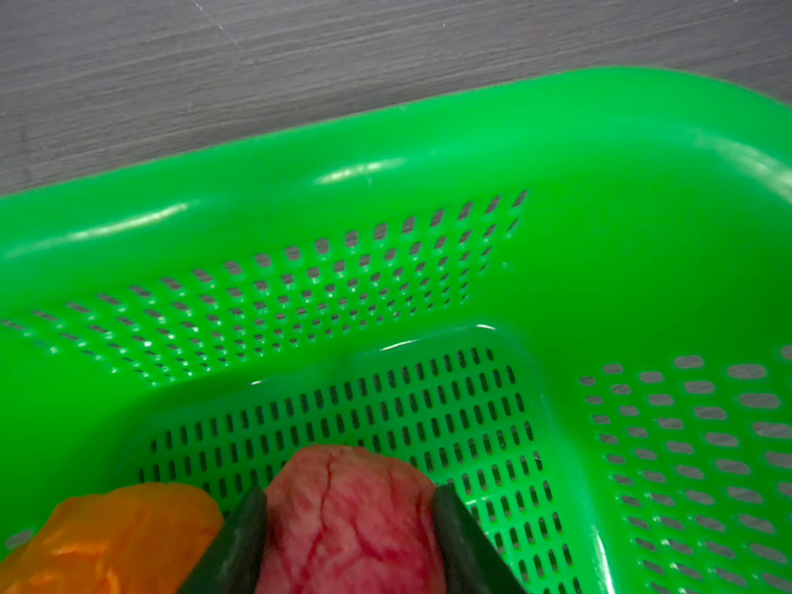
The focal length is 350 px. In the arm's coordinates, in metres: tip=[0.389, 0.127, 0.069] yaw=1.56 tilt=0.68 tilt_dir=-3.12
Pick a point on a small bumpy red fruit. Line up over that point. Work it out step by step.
Small bumpy red fruit: pixel (349, 544)
Where the gripper would land: (358, 501)
Gap right in the picture ≈ -0.002 m
Gap up in the picture ≈ -0.004 m
Picture right, in the arm's axes = (cos(yaw), sin(yaw)) = (cos(1.56), sin(1.56)) = (0.011, 1.000)
Picture up, in the arm's axes = (-sin(yaw), cos(yaw)) = (-1.000, 0.011)
Move = gap right * picture right + gap up * picture up = -0.002 * (0.011, 1.000) + (-0.004) * (-1.000, 0.011) = (0.004, -0.002) m
Goal = tip + move = (0.389, 0.127) + (0.004, -0.002) = (0.393, 0.125) m
Length of the move = sqrt(0.004^2 + (-0.002)^2) = 0.004 m
Lined up to begin with (within 0.02 m)? 0.004 < 0.02, so yes
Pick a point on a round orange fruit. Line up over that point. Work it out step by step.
Round orange fruit: pixel (108, 544)
Where the gripper would land: (358, 501)
Gap right in the picture ≈ -0.065 m
Gap up in the picture ≈ -0.010 m
Picture right, in the arm's axes = (cos(yaw), sin(yaw)) = (cos(1.56), sin(1.56)) = (0.011, 1.000)
Picture up, in the arm's axes = (-sin(yaw), cos(yaw)) = (-1.000, 0.011)
Move = gap right * picture right + gap up * picture up = -0.065 * (0.011, 1.000) + (-0.010) * (-1.000, 0.011) = (0.009, -0.065) m
Goal = tip + move = (0.389, 0.127) + (0.009, -0.065) = (0.398, 0.062) m
Length of the move = sqrt(0.009^2 + (-0.065)^2) = 0.066 m
Lined up to begin with (within 0.02 m)? 0.066 >= 0.02, so no
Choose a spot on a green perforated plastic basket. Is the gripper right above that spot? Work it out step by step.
Green perforated plastic basket: pixel (358, 154)
Where the gripper would land: (358, 501)
Gap right in the picture ≈ 0.000 m
Gap up in the picture ≈ 0.072 m
Picture right, in the arm's axes = (cos(yaw), sin(yaw)) = (cos(1.56), sin(1.56)) = (0.011, 1.000)
Picture up, in the arm's axes = (-sin(yaw), cos(yaw)) = (-1.000, 0.011)
Move = gap right * picture right + gap up * picture up = 0.000 * (0.011, 1.000) + 0.072 * (-1.000, 0.011) = (-0.072, 0.001) m
Goal = tip + move = (0.389, 0.127) + (-0.072, 0.001) = (0.317, 0.128) m
Length of the move = sqrt((-0.072)^2 + 0.001^2) = 0.072 m
Lined up (within 0.02 m)? 0.072 >= 0.02, so no
